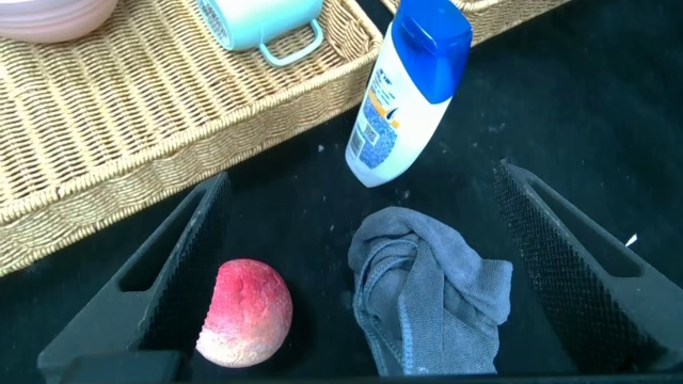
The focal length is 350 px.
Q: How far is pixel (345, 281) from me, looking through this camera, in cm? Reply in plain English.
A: Looking through the camera, pixel (345, 281) is about 27.9 centimetres away.
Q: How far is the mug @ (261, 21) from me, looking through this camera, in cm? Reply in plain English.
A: Looking through the camera, the mug @ (261, 21) is about 30.7 centimetres away.
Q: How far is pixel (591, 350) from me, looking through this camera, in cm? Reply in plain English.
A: Looking through the camera, pixel (591, 350) is about 7.6 centimetres away.
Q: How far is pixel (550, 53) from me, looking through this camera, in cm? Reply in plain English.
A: Looking through the camera, pixel (550, 53) is about 43.4 centimetres away.
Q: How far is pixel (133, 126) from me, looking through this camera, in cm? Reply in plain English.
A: Looking through the camera, pixel (133, 126) is about 29.6 centimetres away.
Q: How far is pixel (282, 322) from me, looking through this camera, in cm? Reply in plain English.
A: Looking through the camera, pixel (282, 322) is about 21.2 centimetres away.
